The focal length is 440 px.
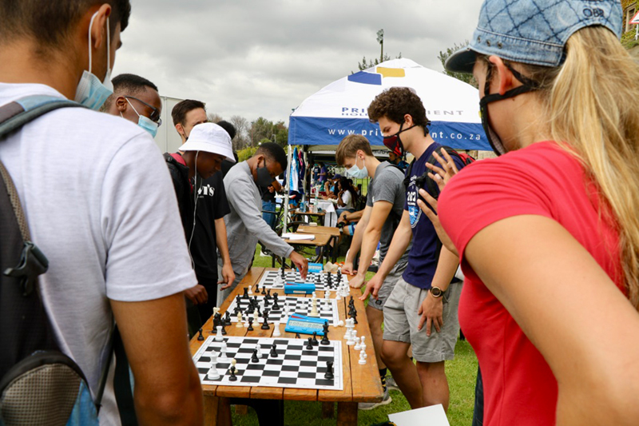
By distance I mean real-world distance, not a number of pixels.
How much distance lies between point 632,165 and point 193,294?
10.1ft

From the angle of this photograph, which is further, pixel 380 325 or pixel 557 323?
pixel 380 325

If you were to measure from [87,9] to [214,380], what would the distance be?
1.81 meters

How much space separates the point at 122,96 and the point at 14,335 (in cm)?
277

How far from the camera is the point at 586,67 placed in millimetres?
779

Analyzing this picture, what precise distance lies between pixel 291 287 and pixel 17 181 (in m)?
3.04

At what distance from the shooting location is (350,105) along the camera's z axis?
822cm

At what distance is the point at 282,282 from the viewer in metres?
4.09

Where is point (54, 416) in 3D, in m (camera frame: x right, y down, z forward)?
(-0.45, 0.34, 0.74)

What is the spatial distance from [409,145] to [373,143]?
5160 millimetres

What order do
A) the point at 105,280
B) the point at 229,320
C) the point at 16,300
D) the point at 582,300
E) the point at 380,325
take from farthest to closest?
the point at 380,325 > the point at 229,320 > the point at 105,280 > the point at 16,300 > the point at 582,300

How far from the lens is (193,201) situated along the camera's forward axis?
391 cm

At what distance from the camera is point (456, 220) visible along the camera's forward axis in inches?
28.7

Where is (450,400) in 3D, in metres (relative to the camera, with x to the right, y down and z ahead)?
(1.28, 1.82, 4.25)

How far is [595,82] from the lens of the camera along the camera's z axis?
776 millimetres

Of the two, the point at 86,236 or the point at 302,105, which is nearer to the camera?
the point at 86,236

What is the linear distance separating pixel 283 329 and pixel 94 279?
7.23 ft

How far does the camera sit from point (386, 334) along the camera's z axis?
3.44 metres

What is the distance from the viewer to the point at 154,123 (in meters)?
3.03

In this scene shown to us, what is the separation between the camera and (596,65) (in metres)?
0.78

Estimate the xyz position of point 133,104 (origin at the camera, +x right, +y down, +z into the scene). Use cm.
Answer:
(-132, -77, 311)

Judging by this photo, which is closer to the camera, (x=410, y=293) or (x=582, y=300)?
(x=582, y=300)

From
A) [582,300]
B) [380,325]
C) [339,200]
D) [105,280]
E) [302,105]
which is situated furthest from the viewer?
[339,200]
